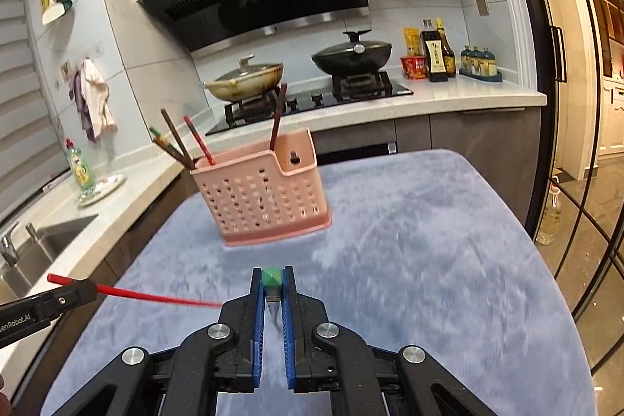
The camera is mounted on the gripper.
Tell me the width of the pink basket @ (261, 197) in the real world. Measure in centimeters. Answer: 18.1 cm
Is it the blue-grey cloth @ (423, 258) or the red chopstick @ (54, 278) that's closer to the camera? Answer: the red chopstick
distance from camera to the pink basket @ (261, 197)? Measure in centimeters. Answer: 41.2 cm
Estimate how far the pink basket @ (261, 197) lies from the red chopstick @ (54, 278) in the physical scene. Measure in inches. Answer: 11.8 in
